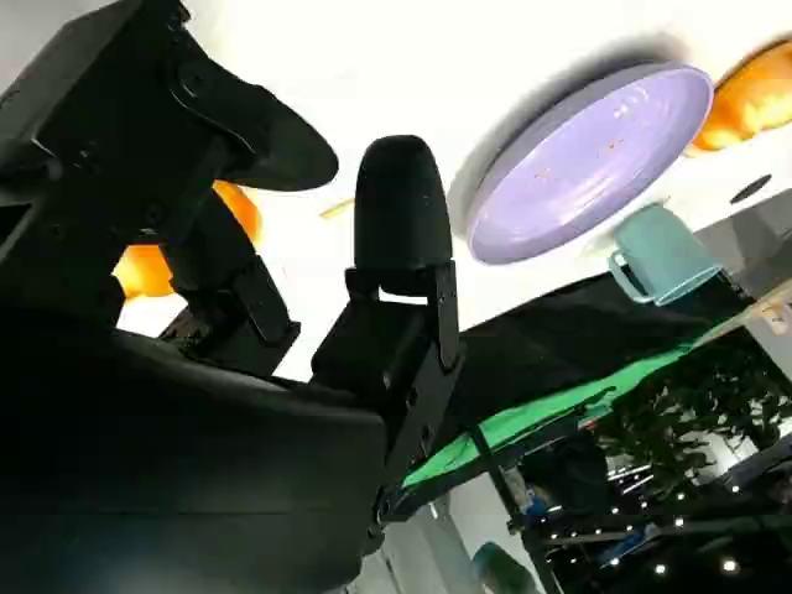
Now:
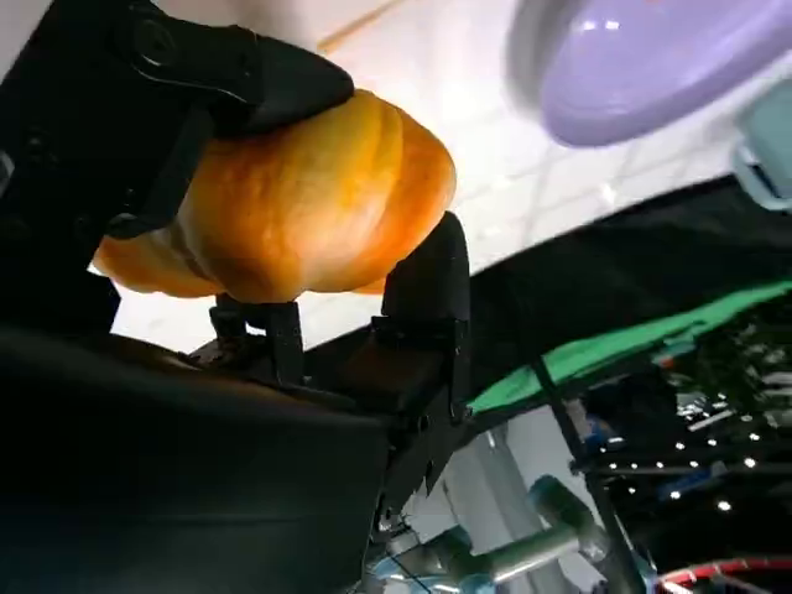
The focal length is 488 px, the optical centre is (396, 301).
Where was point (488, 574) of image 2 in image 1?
out of view
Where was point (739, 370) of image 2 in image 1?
[659, 431]
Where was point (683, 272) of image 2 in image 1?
[594, 345]
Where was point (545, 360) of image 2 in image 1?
[481, 428]
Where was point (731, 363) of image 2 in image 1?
[652, 424]
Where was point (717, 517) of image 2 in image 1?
[654, 582]
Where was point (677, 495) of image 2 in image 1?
[616, 562]
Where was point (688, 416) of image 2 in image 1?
[619, 479]
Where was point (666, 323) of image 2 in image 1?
[583, 390]
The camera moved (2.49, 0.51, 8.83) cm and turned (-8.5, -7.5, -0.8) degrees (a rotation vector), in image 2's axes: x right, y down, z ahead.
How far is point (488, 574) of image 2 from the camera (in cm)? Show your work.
Match in image 1: out of view, so can't triangulate
Depth: about 109.6 cm
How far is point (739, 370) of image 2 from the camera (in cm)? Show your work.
Match in image 1: (659, 431)
Lens distortion: small
Corrected for the turn = (659, 431) rotated by (8.5, 7.5, 0.8) degrees = (737, 368)
Disparity in x = 737 - 739 = -2 px, too small to triangulate
Depth: about 376.2 cm
